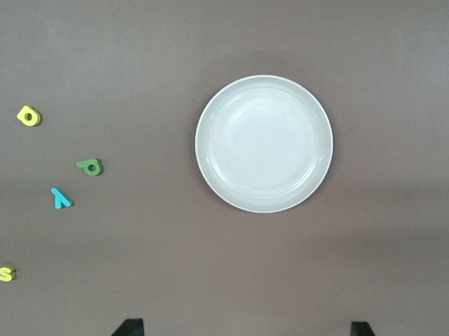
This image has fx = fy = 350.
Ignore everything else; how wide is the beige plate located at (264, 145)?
7.8 in
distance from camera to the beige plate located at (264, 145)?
20.7 in
